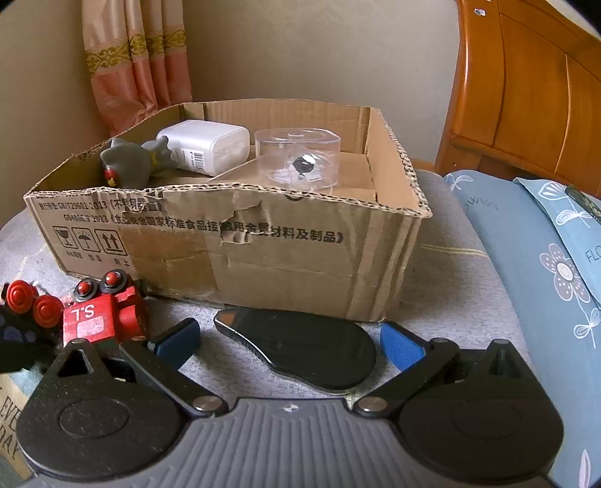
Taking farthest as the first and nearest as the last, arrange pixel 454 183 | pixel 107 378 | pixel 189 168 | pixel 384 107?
pixel 384 107 > pixel 454 183 > pixel 189 168 > pixel 107 378

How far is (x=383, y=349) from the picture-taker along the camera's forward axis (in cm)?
13.4

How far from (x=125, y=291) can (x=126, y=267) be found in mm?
21

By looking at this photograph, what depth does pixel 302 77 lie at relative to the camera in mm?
695

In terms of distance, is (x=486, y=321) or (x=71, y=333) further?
(x=486, y=321)

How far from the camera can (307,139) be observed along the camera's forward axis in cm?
22.1

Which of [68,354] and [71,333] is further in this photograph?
[71,333]

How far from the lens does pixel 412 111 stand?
27.37 inches

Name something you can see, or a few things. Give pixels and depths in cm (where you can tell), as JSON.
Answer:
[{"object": "grey toy", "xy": [128, 165], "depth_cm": 19.7}, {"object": "wooden headboard", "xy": [526, 94]}, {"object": "red toy car", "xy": [101, 315], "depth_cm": 12.1}, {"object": "open cardboard box", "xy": [263, 248], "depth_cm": 12.3}, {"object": "white box", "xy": [210, 146], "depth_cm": 23.2}, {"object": "clear plastic tub", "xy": [297, 158]}]

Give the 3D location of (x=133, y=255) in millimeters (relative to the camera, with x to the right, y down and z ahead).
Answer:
(-90, -1, 142)

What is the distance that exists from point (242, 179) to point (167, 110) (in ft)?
0.499

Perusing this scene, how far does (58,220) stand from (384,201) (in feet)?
0.739

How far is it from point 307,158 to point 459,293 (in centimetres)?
15.5

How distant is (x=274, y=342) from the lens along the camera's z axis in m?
0.135

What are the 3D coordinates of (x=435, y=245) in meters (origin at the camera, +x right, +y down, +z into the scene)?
(0.121, -0.010, 0.212)

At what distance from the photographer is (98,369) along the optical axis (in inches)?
2.37

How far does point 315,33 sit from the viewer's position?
59.5 cm

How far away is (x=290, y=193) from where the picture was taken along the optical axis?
0.105 metres
